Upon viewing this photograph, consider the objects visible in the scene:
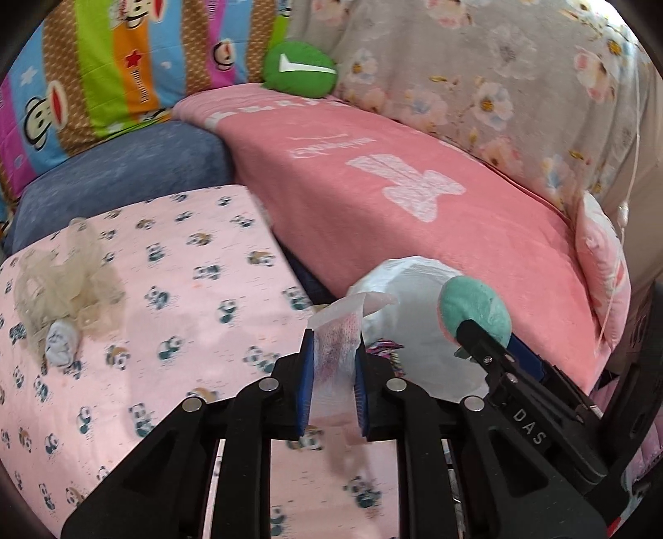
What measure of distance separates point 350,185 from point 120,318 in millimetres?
414

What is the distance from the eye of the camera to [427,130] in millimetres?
875

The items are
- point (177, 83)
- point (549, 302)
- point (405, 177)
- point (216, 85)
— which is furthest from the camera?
point (216, 85)

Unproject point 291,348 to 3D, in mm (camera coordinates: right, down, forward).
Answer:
(-42, 83, 257)

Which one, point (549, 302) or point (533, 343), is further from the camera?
point (549, 302)

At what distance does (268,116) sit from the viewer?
0.646 metres

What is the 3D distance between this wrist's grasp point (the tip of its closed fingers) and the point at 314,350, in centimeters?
2.0

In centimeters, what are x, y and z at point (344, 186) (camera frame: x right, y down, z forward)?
(2.1, -14.7, 43.8)

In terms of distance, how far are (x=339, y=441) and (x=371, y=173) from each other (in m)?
0.445

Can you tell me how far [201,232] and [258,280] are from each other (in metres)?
0.130

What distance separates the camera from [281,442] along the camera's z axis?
189mm

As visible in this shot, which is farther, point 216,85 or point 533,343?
point 216,85

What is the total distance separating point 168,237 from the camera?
323 mm

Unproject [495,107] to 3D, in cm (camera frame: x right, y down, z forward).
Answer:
(57.2, -56.7, 62.0)

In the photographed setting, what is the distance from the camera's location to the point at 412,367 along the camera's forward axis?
0.450m

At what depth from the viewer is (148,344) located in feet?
0.710

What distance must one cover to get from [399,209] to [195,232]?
12.96 inches

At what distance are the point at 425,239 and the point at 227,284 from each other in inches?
11.67

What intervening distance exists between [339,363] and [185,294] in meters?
0.240

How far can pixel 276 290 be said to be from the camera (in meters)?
0.305

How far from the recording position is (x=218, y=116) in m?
0.624

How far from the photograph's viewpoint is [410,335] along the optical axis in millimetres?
453

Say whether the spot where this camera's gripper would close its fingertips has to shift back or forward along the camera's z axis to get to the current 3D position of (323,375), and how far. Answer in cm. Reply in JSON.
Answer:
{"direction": "back", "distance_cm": 1.9}

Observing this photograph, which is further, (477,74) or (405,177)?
(477,74)

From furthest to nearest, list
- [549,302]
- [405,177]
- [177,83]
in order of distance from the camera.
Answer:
[177,83], [405,177], [549,302]

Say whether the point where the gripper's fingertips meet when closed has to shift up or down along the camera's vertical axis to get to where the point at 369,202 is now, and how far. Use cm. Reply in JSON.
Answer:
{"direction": "up", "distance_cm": 14.8}

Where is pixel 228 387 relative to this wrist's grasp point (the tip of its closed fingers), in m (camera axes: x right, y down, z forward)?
(-0.100, 0.079, 0.083)
